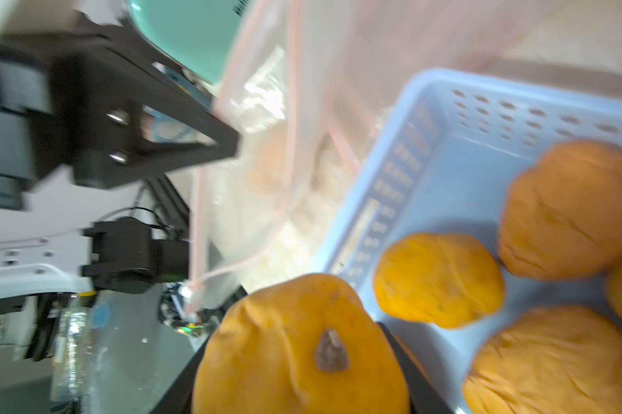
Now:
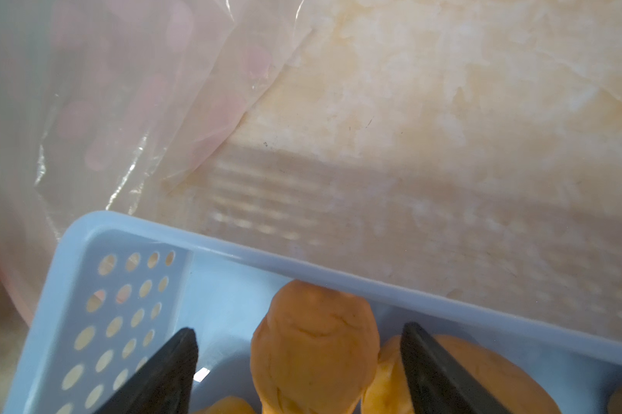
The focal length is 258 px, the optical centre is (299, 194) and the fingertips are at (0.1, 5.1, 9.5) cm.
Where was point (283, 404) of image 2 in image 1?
[542, 215]
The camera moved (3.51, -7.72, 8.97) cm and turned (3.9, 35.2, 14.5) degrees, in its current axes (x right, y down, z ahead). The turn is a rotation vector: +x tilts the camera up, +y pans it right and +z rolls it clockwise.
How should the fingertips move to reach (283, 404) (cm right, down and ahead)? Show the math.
In image 1: (542, 215)
Lens distortion: small
With the camera's turn undone = (542, 215) rotated by (-3.9, -35.2, -14.5) degrees = (337, 197)
Disparity in y = 197 - 404 = -207 px
Pixels from centre = 197 - 194 = 3 px
Depth = (focal length · move down - pixels from centre · move ahead) / disparity = (258 · (-7.72) - 3 · 8.97) / (-207) = (-1991.76 - 26.91) / (-207) = -2018.67 / (-207) = 9.8 cm
Right of the camera ≈ -0.6 cm
Down from the camera ≈ 7.4 cm
From the fingertips = (right, down, depth) - fingertips = (-0.6, 7.4, 9.8) - (0.1, 5.1, 9.5) = (-0.7, 2.3, 0.3) cm
Between the fingers? no
